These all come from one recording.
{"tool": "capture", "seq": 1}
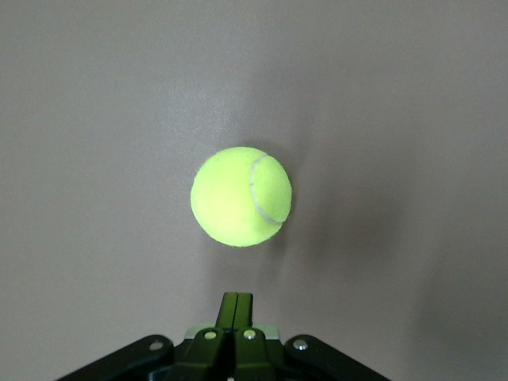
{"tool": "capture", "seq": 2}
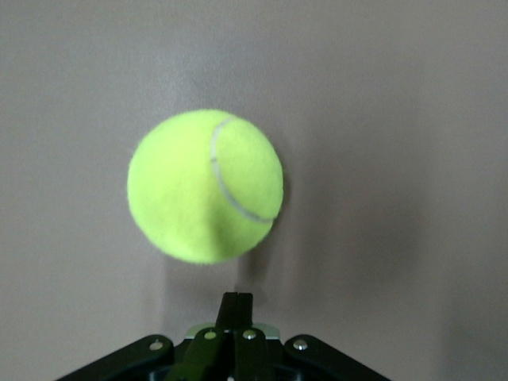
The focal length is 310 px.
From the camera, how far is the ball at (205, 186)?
From the viewpoint of this photo, the ball at (205, 186) is 11.9 centimeters away.

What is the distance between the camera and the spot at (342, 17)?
Seen from the camera, the spot at (342, 17) lies at a depth of 16.5 centimeters.

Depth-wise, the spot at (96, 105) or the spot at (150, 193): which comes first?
Of the spot at (96, 105) and the spot at (150, 193), the camera is closer to the spot at (150, 193).

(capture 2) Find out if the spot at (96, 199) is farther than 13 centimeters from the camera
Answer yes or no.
Yes.

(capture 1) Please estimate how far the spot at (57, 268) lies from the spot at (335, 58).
The spot at (335, 58) lies at a distance from the spot at (57, 268) of about 27.3 centimeters.

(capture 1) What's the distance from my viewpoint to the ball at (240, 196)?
Along the camera's viewing axis, the ball at (240, 196) is 18.8 centimeters out.

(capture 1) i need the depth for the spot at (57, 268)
In camera coordinates, the spot at (57, 268) has a depth of 24.6 centimeters.

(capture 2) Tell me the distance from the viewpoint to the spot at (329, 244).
Seen from the camera, the spot at (329, 244) lies at a depth of 17.4 centimeters.

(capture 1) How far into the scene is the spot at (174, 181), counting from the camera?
The z-distance from the camera to the spot at (174, 181) is 23.9 centimeters.

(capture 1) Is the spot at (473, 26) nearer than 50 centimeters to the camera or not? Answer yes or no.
Yes.

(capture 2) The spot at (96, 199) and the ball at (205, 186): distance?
Between the spot at (96, 199) and the ball at (205, 186), the distance is 8.6 centimeters.

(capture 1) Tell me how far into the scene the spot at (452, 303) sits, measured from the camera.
The spot at (452, 303) is at a depth of 24.5 centimeters.

